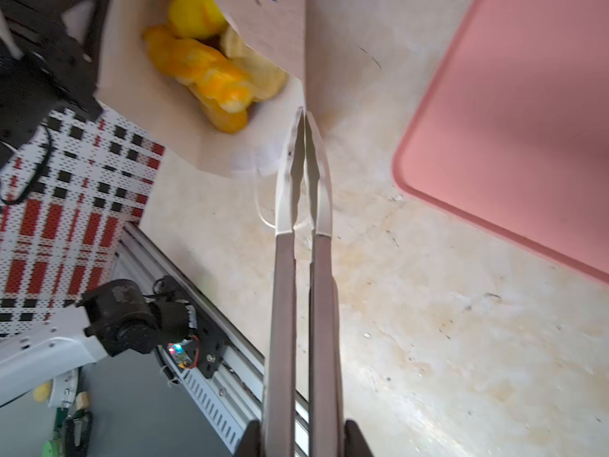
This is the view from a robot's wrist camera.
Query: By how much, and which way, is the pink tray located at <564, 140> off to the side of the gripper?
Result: 22 cm right
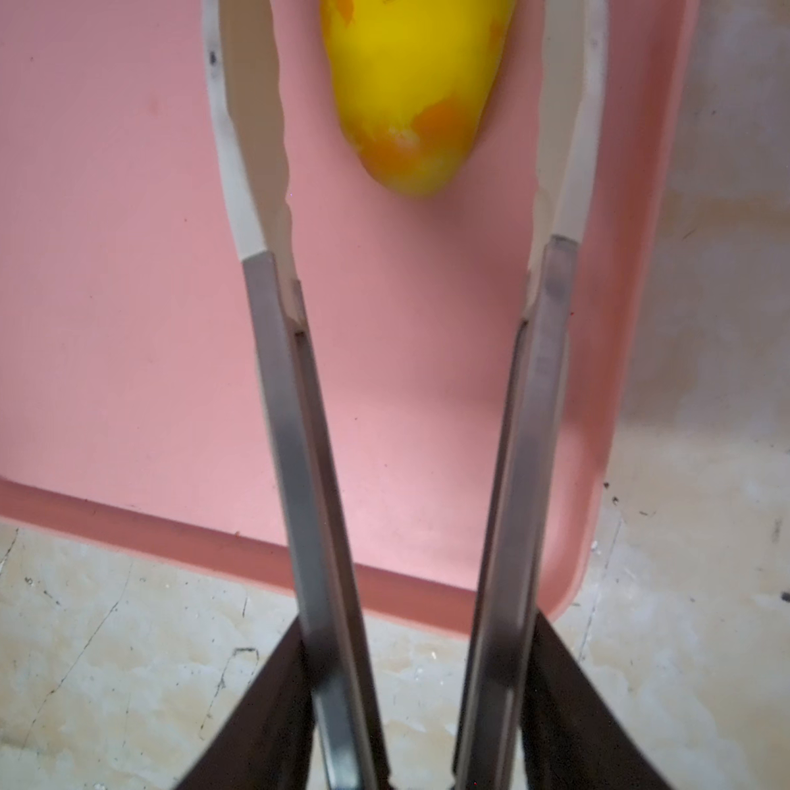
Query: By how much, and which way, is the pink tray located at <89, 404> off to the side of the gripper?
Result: 13 cm left
